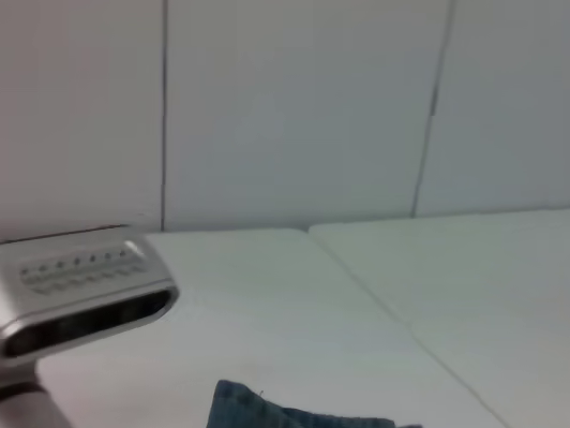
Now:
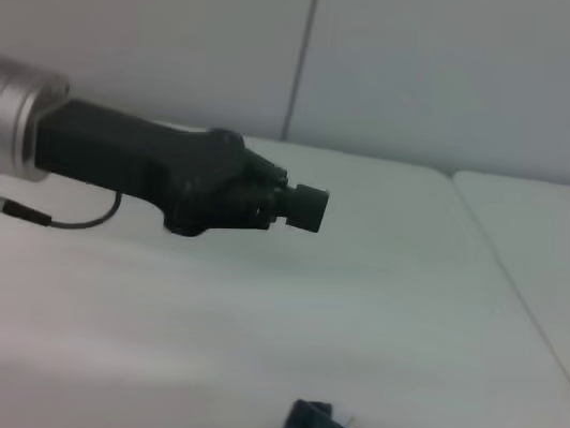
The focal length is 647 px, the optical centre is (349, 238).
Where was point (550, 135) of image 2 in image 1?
[372, 183]
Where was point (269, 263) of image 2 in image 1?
[176, 314]
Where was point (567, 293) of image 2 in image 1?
[409, 288]
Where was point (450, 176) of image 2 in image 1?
[305, 230]
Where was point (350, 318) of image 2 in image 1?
[250, 336]
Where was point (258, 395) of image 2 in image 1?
[193, 397]
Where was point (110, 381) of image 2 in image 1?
[75, 412]
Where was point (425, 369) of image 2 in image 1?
[315, 355]
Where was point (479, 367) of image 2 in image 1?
[354, 346]
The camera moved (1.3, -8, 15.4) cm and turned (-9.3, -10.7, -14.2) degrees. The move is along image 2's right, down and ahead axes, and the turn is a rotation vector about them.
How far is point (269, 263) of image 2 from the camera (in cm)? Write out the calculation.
Same point in image 1: (176, 314)
Lens distortion: small
Without the rotation = (176, 314) rotated by (9.3, 10.7, 14.2) degrees = (300, 180)
Shift in y = 180 - 263 = -83 px
Pixels from centre = 180 - 238 = -58 px
Depth = (focal length * move down - pixels from centre * move ahead) / shift = (647 * (-8) - (-58) * 15.4) / (-83) = (-5176 - (-893.2)) / (-83) = -4282.8 / (-83) = 51.6 cm
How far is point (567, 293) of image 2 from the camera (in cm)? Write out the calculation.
Same point in image 1: (409, 288)
Lens distortion: small
Without the rotation = (409, 288) rotated by (9.3, 10.7, 14.2) degrees = (532, 212)
Shift in y = 212 - 293 = -81 px
Pixels from centre = 212 - 238 = -26 px
Depth = (focal length * move down - pixels from centre * move ahead) / shift = (647 * (-8) - (-26) * 15.4) / (-81) = (-5176 - (-400.4)) / (-81) = -4775.6 / (-81) = 59.0 cm
